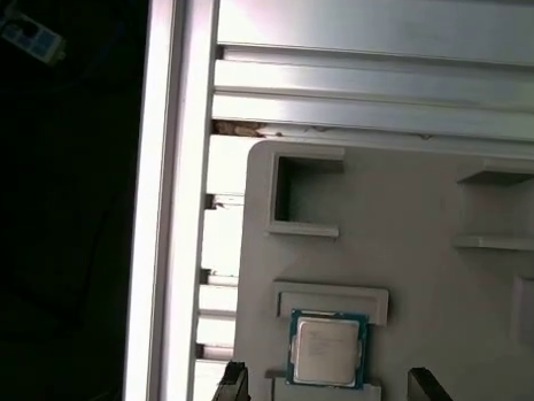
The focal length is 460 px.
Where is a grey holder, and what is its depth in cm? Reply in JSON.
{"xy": [509, 199], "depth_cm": 23.2}
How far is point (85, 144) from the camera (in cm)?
108.6
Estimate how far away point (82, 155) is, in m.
1.086
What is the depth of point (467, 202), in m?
0.234
